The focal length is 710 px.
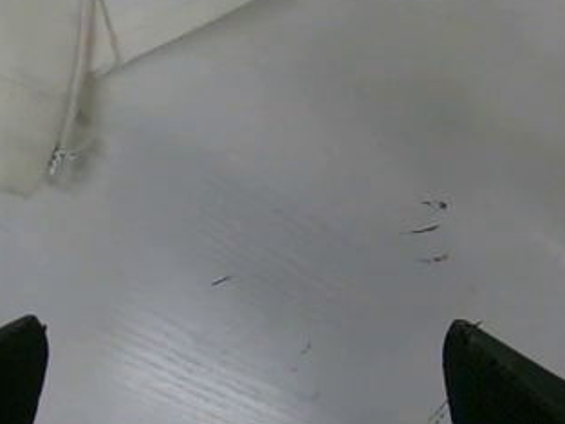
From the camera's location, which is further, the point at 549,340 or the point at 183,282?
the point at 549,340

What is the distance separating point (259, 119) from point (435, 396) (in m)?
0.14

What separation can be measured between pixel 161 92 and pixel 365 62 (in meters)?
0.07

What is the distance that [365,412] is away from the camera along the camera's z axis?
0.977ft

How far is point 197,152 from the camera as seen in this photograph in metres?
0.25

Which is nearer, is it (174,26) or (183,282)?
(174,26)

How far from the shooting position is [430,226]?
27.4 centimetres

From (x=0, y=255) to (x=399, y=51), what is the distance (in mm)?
157

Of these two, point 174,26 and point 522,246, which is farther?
point 522,246

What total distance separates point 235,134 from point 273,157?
0.053 ft

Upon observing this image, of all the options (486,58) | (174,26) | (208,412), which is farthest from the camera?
(208,412)

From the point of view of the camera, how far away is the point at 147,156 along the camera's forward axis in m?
0.24

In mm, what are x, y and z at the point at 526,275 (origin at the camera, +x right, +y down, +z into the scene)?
(99, 26, 290)

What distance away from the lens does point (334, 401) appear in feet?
0.96

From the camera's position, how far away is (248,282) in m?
0.27

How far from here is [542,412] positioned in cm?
9.4

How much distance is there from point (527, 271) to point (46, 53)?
201mm

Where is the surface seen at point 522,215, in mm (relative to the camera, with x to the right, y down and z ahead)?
(94, 2, 280)

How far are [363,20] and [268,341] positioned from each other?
0.12 m

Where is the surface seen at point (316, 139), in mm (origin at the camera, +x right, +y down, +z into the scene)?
(12, -26, 254)

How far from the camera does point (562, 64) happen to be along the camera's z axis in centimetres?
26.2

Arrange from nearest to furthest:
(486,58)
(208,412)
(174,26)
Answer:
1. (174,26)
2. (486,58)
3. (208,412)

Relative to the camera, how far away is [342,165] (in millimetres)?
259
